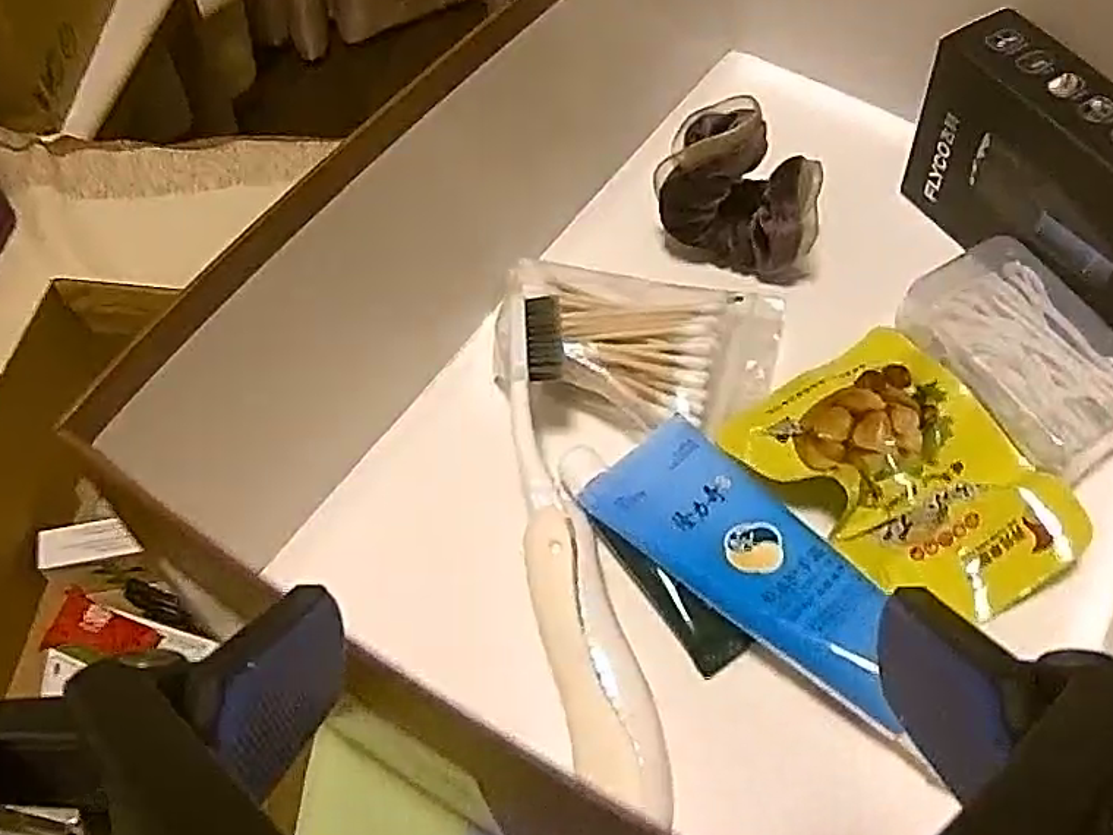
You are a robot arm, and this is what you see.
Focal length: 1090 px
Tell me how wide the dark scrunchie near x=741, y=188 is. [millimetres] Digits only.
58
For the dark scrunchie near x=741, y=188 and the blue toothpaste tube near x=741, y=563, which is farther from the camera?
dark scrunchie
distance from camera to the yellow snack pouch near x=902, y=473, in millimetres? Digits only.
327
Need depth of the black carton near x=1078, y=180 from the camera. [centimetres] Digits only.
34.4
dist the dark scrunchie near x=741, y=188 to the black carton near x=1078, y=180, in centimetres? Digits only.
12.0
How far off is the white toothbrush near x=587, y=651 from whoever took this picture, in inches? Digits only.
12.3
